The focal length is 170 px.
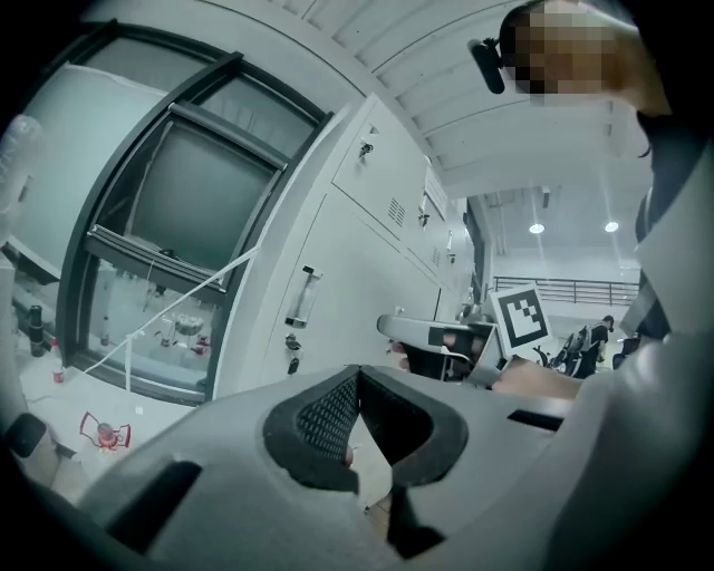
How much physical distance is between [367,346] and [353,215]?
0.310 metres

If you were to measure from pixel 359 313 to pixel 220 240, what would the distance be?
2.935 ft

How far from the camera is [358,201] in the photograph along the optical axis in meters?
0.361

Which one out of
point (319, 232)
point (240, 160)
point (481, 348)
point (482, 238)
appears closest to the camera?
point (481, 348)

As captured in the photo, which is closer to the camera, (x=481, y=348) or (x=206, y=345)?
(x=481, y=348)

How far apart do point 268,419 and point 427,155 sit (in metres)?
2.004

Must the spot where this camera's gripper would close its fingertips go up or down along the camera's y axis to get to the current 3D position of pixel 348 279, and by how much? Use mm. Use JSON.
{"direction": "up", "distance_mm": 60}

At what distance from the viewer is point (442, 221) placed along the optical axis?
677 mm

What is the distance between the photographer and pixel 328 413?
0.072m

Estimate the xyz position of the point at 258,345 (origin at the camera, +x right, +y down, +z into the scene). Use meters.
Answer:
(-0.158, 0.100, 0.238)

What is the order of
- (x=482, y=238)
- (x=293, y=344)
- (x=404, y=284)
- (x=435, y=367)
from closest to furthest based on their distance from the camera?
(x=435, y=367)
(x=293, y=344)
(x=404, y=284)
(x=482, y=238)

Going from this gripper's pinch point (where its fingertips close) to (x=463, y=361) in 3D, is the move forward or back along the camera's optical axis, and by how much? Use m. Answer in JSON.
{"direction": "forward", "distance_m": 0.042}

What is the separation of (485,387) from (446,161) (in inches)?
83.52

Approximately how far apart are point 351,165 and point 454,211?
71.4 cm

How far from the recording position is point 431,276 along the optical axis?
60.7 cm

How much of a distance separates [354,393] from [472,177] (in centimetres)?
205.5

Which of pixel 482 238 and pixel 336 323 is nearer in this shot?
pixel 336 323

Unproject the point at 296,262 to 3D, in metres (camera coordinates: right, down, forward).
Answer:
(-0.104, -0.034, 0.277)

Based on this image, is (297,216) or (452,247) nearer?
(297,216)

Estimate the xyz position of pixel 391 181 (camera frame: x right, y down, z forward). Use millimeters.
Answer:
(97, -291, 434)

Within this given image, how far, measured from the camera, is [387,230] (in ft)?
1.411

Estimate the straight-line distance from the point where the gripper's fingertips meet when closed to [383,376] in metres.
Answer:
0.020

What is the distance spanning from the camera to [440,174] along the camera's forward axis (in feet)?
5.048

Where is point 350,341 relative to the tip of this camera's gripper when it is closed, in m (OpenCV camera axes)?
(-0.022, 0.079, 0.255)

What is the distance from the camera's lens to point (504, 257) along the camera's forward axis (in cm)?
512.3

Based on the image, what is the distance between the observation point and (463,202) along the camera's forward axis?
2449 mm

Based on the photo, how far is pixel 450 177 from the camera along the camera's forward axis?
152.3 centimetres
